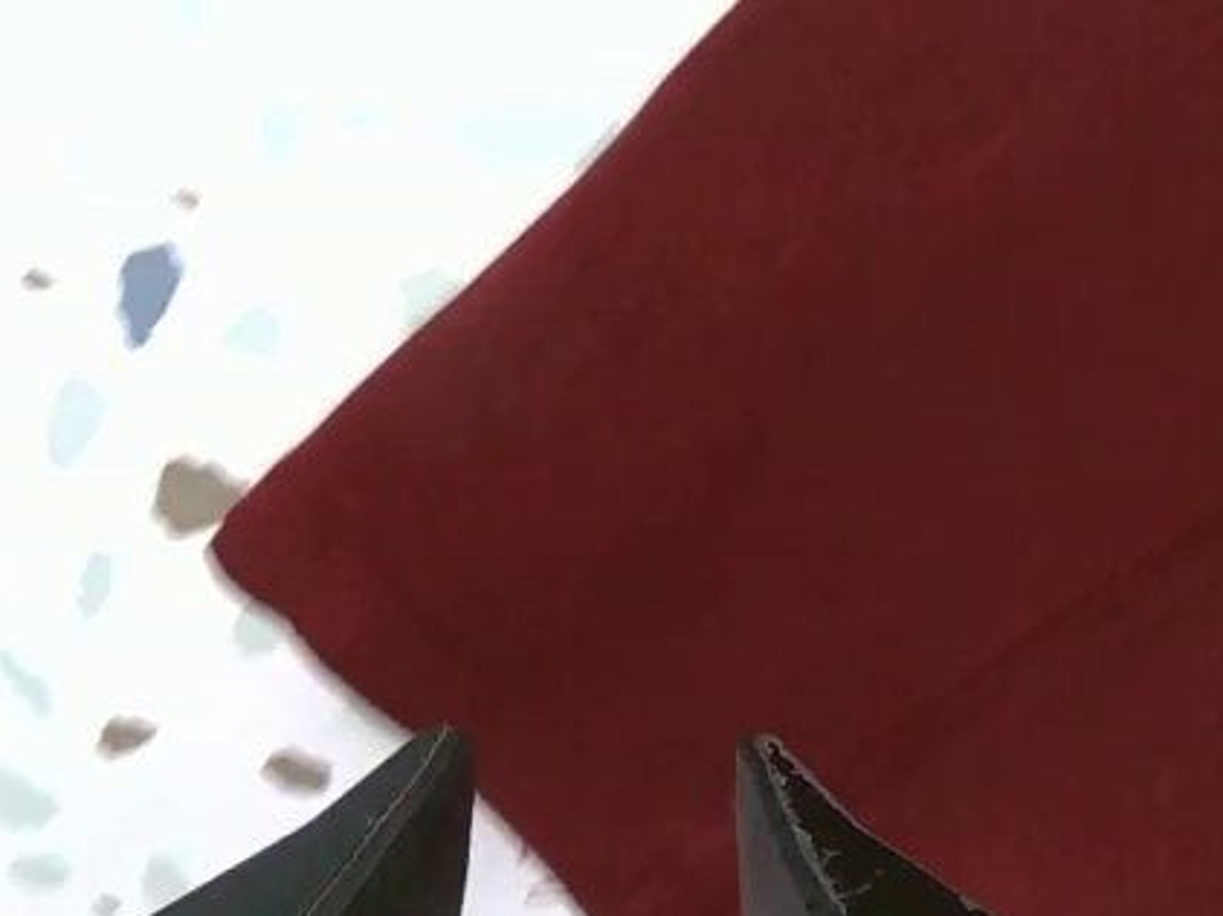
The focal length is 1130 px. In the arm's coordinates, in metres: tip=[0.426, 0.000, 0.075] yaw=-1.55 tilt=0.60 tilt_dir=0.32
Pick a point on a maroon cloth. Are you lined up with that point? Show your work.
Maroon cloth: at (1027, 395)
Going straight down, the gripper lands at: (675, 620)
Offset right in the image ≈ 0.057 m
Offset up in the image ≈ 0.042 m
Image right, in the arm's axes = (cos(yaw), sin(yaw)) = (cos(-1.55), sin(-1.55)) = (0.021, -1.000)
Image up, in the arm's axes = (-sin(yaw), cos(yaw)) = (1.000, 0.021)
Move = offset right × image right + offset up × image up = 0.057 × (0.021, -1.000) + 0.042 × (1.000, 0.021) = (0.043, -0.056) m
Target = tip + move = (0.426, 0.000) + (0.043, -0.056) = (0.469, -0.056) m
Length of the move = √(0.043² + (-0.056)²) = 0.071 m
Lined up (within 0.02 m)? 0.071 ≥ 0.02, so no
